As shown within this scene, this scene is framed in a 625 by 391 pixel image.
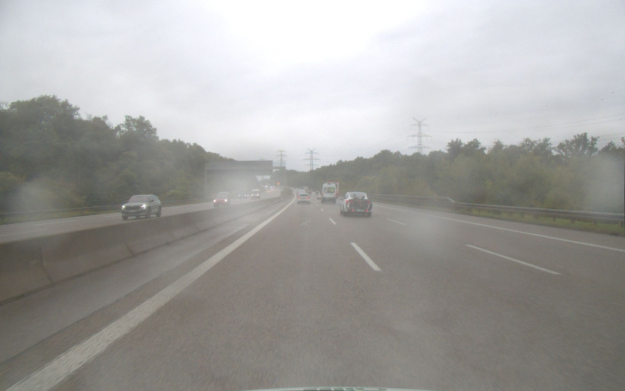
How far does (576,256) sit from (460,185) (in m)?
45.0

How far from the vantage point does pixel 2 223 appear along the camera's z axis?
37.6 m

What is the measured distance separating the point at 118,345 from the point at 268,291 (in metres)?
2.98

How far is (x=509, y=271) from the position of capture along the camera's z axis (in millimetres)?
10384

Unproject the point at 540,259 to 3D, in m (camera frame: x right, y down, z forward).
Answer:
(5.26, 1.51, 12.41)

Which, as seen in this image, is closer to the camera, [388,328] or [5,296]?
[388,328]

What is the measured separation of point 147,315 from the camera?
21.7 ft

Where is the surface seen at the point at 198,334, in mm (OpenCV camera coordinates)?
(-1305, 1484, 5750)

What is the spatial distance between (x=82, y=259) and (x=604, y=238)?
16.3 metres

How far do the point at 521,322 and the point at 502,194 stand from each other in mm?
43214

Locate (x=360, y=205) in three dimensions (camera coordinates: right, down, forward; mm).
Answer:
(2703, 773, 33493)

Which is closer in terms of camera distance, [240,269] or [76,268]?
[76,268]

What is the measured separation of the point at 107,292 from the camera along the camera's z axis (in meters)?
8.21

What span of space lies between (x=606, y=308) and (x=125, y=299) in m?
6.58

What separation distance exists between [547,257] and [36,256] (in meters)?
10.9

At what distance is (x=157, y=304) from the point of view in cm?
731

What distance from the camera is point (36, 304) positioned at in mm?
7359

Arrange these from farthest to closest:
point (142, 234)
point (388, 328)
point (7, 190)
point (7, 190) > point (142, 234) > point (388, 328)

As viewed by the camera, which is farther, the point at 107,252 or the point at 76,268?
the point at 107,252

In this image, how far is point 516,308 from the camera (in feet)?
23.4

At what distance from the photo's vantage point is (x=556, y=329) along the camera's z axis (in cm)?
603

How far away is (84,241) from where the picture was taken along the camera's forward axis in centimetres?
1031

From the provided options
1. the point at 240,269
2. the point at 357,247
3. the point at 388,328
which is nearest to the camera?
the point at 388,328
